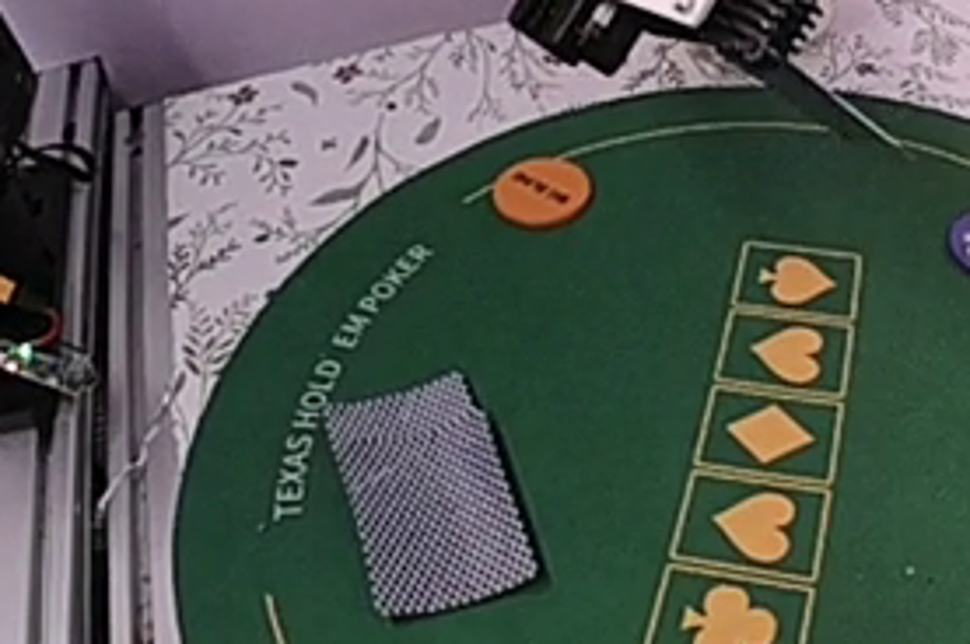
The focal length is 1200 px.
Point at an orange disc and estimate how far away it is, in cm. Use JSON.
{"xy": [544, 190], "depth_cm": 59.4}
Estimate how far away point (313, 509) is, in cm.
46.4
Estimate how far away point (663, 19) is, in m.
0.396
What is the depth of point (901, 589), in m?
0.388
